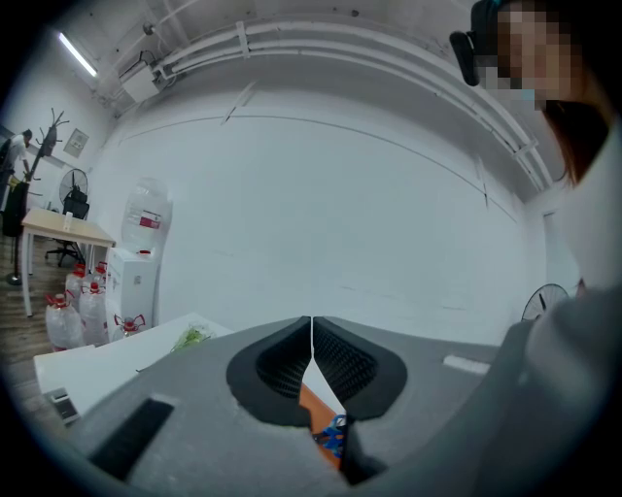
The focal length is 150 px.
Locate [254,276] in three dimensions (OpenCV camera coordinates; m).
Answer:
(-0.326, 0.168, 0.785)

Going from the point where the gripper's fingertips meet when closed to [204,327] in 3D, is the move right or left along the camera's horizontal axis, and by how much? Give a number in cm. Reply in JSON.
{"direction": "left", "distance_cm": 36.5}

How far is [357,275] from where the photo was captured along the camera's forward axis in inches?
31.05

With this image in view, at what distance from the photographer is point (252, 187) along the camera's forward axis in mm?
850

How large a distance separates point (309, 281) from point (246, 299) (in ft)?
1.24

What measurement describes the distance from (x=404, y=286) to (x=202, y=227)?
131.7cm

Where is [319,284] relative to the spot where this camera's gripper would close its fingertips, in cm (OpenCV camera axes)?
(3.1, 15.6, 67.1)

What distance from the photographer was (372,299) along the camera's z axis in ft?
2.53

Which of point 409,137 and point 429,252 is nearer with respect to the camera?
point 429,252

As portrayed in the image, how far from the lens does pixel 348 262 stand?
79.7 centimetres

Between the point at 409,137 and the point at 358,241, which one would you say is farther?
the point at 409,137

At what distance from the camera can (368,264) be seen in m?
0.80

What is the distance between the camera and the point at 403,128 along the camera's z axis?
3.049 feet

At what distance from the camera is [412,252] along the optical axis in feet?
2.64

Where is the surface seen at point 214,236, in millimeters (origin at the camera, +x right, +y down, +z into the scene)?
(-607, -62, 813)

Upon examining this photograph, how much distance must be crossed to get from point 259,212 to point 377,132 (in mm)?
1071

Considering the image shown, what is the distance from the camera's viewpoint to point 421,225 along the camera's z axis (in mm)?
826

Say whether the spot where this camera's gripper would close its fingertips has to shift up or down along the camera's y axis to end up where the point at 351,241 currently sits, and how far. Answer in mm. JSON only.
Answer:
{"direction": "up", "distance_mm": 83}

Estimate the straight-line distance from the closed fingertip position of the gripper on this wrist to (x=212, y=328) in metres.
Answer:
0.66

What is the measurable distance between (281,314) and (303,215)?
0.57m

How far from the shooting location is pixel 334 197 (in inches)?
33.17

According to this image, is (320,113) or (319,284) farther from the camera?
(320,113)

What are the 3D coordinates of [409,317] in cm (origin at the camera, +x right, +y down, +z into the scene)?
(60.1, 44.3, 75.7)

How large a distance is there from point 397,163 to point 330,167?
492 millimetres

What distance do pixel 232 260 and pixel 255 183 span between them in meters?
0.49
